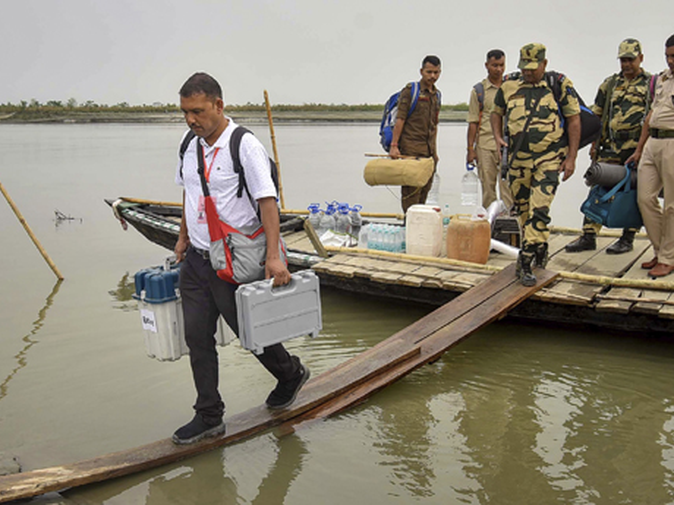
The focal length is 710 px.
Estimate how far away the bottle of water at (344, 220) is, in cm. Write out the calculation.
Endpoints: (343, 202), (343, 233)
Physical size ≈ 36.9 cm
Apparent size = 233 − 202 = 31 px
Depth = focal length × physical size / apparent size = 710 × 36.9 / 31 = 845.1 cm
